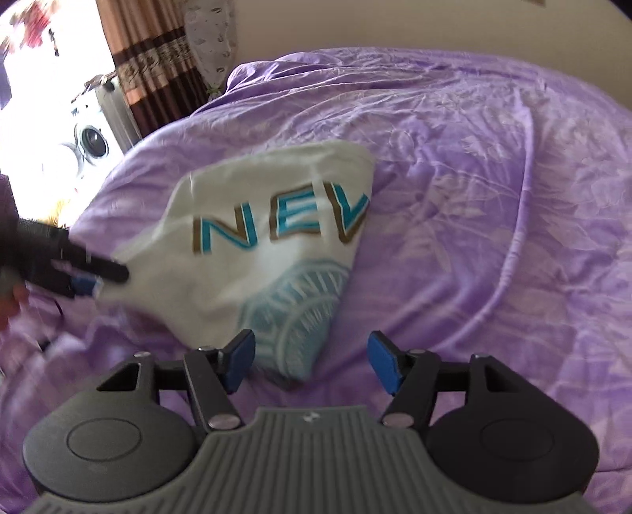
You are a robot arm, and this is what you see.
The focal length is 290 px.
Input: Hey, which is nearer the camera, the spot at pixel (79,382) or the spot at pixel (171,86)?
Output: The spot at pixel (79,382).
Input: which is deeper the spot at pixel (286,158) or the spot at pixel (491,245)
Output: The spot at pixel (286,158).
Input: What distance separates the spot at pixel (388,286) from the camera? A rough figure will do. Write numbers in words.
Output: Twenty-six centimetres.
